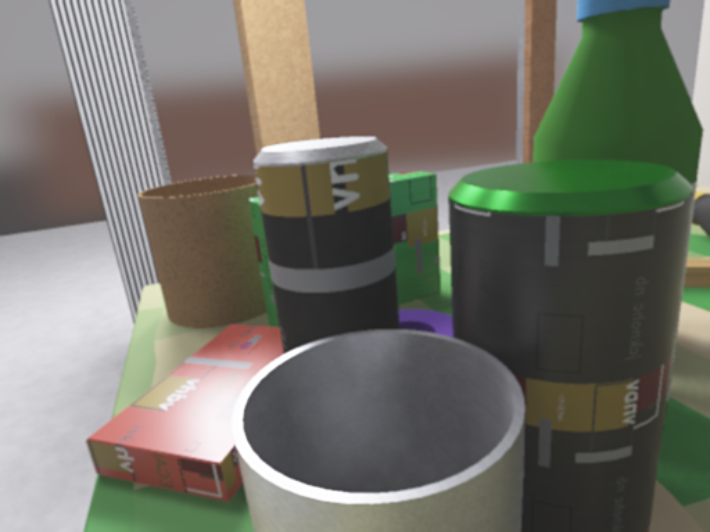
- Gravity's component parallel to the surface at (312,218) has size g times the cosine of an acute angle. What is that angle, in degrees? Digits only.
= 0
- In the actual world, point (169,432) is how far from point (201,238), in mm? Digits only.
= 160
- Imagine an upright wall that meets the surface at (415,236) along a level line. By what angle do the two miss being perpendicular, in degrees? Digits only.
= 90
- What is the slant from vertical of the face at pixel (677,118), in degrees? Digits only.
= 24
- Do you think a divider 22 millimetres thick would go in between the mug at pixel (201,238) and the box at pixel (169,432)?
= yes
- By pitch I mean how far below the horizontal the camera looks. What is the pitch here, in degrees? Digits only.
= 18
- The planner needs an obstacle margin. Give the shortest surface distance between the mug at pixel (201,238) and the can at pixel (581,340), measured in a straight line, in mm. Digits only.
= 211
